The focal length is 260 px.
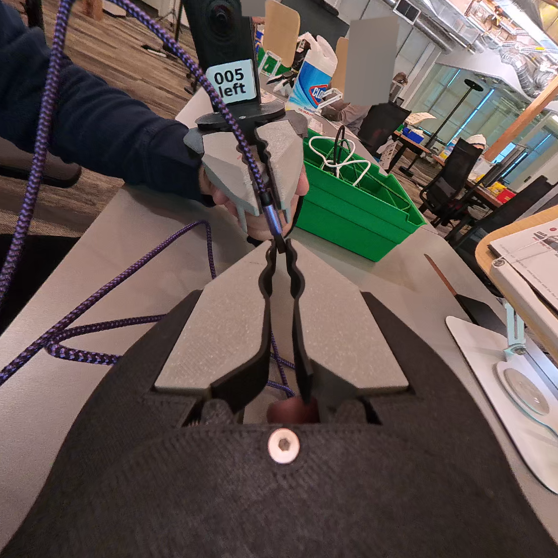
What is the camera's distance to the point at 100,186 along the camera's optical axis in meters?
1.404

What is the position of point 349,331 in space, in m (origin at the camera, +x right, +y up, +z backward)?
(0.022, -0.015, -0.080)

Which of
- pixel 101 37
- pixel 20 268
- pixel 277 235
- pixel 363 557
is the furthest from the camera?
pixel 101 37

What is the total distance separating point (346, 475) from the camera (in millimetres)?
48

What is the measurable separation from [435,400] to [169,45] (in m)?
0.165

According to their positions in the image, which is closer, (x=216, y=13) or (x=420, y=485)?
(x=420, y=485)

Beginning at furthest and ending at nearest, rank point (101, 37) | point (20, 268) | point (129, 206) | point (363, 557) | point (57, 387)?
point (101, 37), point (20, 268), point (129, 206), point (57, 387), point (363, 557)

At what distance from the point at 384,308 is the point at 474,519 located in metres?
0.054

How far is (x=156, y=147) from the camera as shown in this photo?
28.7 cm

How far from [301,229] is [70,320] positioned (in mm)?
347

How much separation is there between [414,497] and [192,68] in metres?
0.161

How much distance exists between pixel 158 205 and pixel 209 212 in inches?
2.44

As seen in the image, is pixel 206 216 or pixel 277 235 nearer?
pixel 277 235

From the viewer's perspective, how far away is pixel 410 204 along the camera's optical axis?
43.7 centimetres

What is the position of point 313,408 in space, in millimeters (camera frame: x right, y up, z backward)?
(27, -96, -203)

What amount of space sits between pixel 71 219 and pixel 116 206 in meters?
1.189

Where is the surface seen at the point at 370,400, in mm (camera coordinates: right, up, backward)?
(22, -28, -63)

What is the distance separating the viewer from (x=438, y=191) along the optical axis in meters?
2.714

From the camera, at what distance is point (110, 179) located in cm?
147.5

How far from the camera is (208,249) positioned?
0.284m

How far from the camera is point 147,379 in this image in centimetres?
6.7

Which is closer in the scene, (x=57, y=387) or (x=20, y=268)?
(x=57, y=387)

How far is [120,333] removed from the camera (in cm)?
19.9
